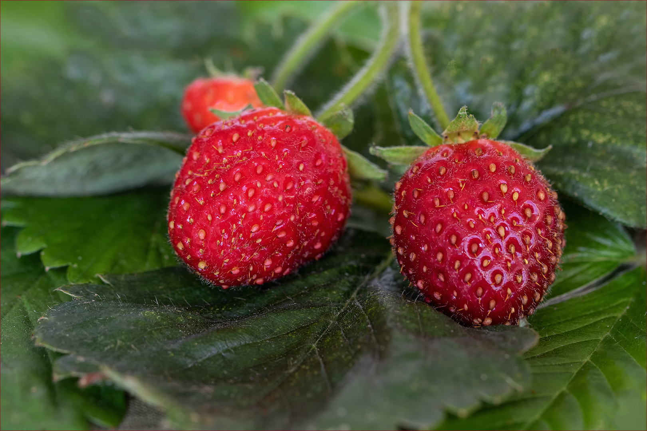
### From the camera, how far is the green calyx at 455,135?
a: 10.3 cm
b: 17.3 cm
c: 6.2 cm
a

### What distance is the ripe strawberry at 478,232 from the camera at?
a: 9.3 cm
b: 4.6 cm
a

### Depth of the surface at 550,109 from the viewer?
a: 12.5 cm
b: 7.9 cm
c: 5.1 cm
a

